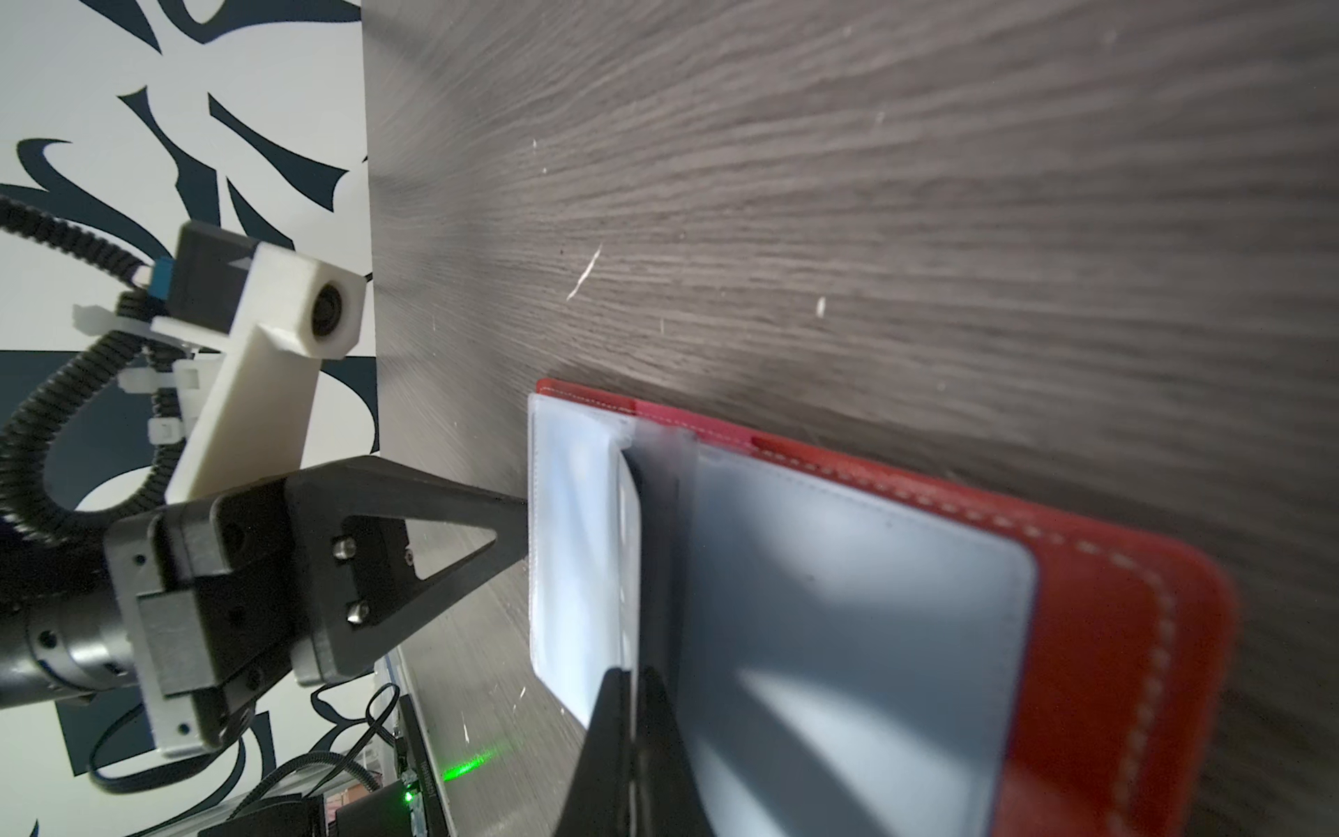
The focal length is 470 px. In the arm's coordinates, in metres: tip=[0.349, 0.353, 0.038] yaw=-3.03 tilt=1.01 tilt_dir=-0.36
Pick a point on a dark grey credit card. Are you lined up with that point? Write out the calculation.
Dark grey credit card: at (653, 566)
Going straight down, the gripper lands at: (704, 666)
Offset right in the picture ≈ -0.015 m
Offset up in the picture ≈ 0.017 m
Picture right, in the arm's axes = (cos(yaw), sin(yaw)) = (cos(-3.03), sin(-3.03)) = (-0.994, -0.111)
Picture up, in the arm's axes = (-sin(yaw), cos(yaw)) = (0.111, -0.994)
Move = offset right × picture right + offset up × picture up = -0.015 × (-0.994, -0.111) + 0.017 × (0.111, -0.994) = (0.017, -0.015) m
New position = tip + move = (0.349, 0.353) + (0.017, -0.015) = (0.366, 0.338) m
Length of the move = √(0.017² + (-0.015)²) = 0.023 m
Lined up (within 0.02 m)? 0.023 ≥ 0.02, so no
